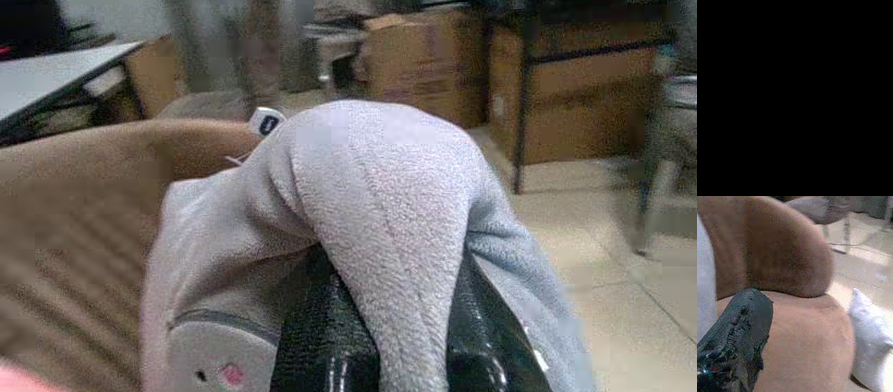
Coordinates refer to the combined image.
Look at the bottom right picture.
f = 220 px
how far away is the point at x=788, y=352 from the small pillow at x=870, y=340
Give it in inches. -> 11.6in
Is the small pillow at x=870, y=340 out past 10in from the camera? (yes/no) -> Yes
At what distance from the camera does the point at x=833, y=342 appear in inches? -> 25.3in
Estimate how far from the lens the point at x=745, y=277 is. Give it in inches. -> 32.7in
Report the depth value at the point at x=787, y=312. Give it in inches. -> 28.9in
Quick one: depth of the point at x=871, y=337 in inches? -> 28.3in
